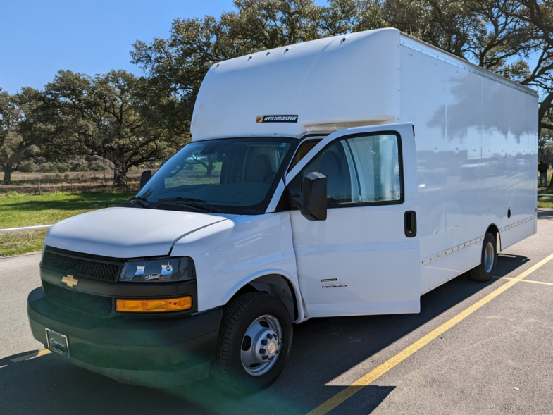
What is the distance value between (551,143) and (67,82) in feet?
172

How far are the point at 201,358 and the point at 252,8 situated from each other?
880 inches

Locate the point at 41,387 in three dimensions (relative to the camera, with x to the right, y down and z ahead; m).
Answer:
(-1.99, 1.52, 3.84)

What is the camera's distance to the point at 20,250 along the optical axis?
9995mm

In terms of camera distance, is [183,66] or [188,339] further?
[183,66]

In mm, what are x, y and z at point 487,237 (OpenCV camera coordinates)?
(3178, 457, 6875)

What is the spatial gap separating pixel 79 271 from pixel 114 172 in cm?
3583

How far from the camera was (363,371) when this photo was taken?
13.5 feet

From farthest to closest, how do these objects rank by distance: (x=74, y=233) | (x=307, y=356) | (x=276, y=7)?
1. (x=276, y=7)
2. (x=307, y=356)
3. (x=74, y=233)

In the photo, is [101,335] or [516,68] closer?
[101,335]

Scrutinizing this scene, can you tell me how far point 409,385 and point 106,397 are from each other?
2493 millimetres

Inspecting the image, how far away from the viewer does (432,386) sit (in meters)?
3.82

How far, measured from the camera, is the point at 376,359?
4350 millimetres

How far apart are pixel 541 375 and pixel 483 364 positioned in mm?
462

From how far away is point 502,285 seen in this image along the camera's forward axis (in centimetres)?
689

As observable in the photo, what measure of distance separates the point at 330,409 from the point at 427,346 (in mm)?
1625

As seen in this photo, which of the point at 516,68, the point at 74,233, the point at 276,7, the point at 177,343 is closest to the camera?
the point at 177,343

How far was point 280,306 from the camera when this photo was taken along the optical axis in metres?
3.80

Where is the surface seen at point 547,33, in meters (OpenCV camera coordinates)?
(12.79, -8.23, 21.54)

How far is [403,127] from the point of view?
4.26 m

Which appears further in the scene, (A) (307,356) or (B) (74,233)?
(A) (307,356)

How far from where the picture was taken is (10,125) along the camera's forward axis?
36918mm

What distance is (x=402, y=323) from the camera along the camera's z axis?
5328 mm
